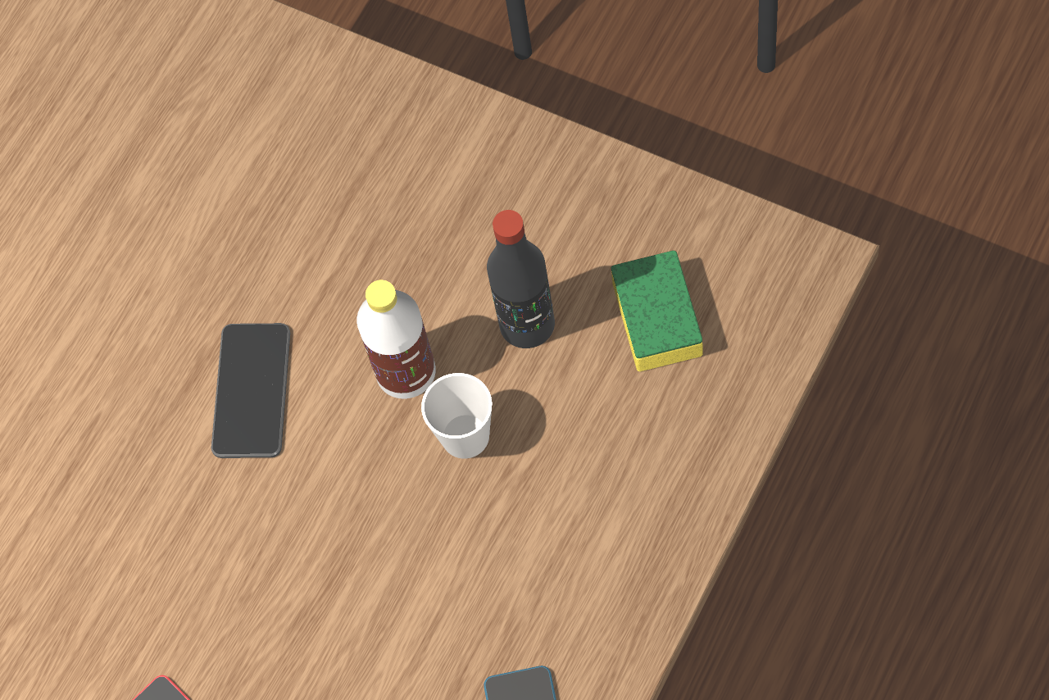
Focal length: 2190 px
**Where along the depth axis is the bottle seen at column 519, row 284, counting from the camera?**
2.22 metres.

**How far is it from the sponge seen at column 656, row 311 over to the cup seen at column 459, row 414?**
0.23 metres.

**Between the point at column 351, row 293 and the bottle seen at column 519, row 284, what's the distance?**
0.26 metres.

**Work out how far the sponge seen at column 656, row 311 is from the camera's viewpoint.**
2.31 metres.

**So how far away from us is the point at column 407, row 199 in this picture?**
2.44 metres.

